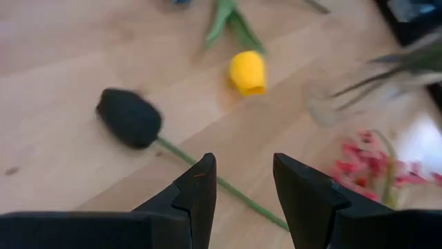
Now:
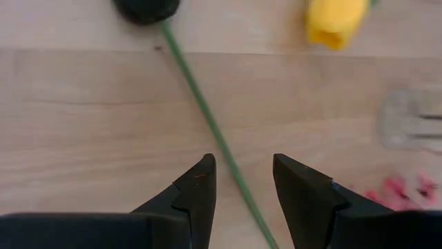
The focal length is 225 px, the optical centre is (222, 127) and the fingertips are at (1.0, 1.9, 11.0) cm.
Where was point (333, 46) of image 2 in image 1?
[259, 92]
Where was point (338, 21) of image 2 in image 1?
[252, 79]
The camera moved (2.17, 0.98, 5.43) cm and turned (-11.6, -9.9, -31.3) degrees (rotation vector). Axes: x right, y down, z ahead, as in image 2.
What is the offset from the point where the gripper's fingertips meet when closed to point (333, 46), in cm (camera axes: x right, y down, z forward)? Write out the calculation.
Match in image 1: (259, 92)
Lens distortion: small
Corrected for the turn = (259, 92) rotated by (11.6, 9.9, 31.3) degrees = (329, 81)
Parallax in y = 81 - 46 = 35 px
Pixels from centre = 81 - 127 = -46 px
Depth = (focal length × move down - pixels from centre × move ahead) / parallax = (225 × 0.98 - (-46) × 5.43) / 35 = (220.5 - (-249.78)) / 35 = 470.28 / 35 = 13.4 cm
Right of the camera = (x - centre x) × depth / focal length = (333 - 222) × 13.4 / 225 = 6.6 cm
Down from the camera = (y - centre y) × depth / focal length = (46 - 127) × 13.4 / 225 = -4.8 cm
From the fingertips = (right, down, depth) - fingertips = (6.6, -4.8, 13.4) - (1.0, 1.9, 11.0) = (5.6, -6.7, 2.4) cm
Between the fingers? no
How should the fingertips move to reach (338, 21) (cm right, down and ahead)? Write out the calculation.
Match in image 1: (252, 79)
Lens distortion: small
Corrected for the turn = (252, 79) rotated by (11.6, 9.9, 31.3) degrees = (330, 64)
Parallax in y = 64 - 21 = 43 px
Pixels from centre = 64 - 127 = -63 px
Depth = (focal length × move down - pixels from centre × move ahead) / parallax = (225 × 0.98 - (-63) × 5.43) / 43 = (220.5 - (-342.09)) / 43 = 562.59 / 43 = 13.1 cm
Right of the camera = (x - centre x) × depth / focal length = (338 - 222) × 13.1 / 225 = 6.8 cm
Down from the camera = (y - centre y) × depth / focal length = (21 - 127) × 13.1 / 225 = -6.2 cm
From the fingertips = (right, down, depth) - fingertips = (6.8, -6.2, 13.1) - (1.0, 1.9, 11.0) = (5.8, -8.1, 2.1) cm
Between the fingers? no
